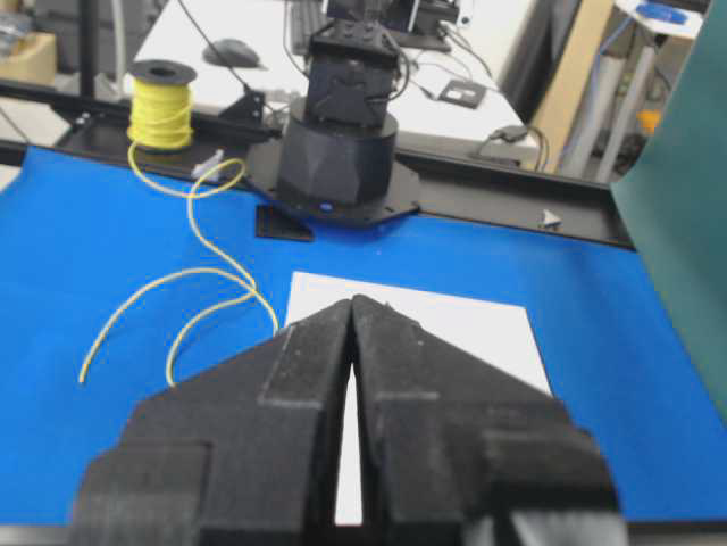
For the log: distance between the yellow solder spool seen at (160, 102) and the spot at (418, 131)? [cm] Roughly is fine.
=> The straight-line distance between the yellow solder spool seen at (160, 102) and the spot at (418, 131) is 41 centimetres.
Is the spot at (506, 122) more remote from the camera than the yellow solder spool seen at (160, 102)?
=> yes
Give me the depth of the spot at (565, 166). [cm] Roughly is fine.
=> The spot at (565, 166) is at a depth of 262 centimetres.
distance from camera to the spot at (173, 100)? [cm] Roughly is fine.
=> The camera is separated from the spot at (173, 100) by 84 centimetres.
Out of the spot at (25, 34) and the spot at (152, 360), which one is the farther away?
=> Seen from the camera, of the spot at (25, 34) and the spot at (152, 360) the further one is the spot at (25, 34).
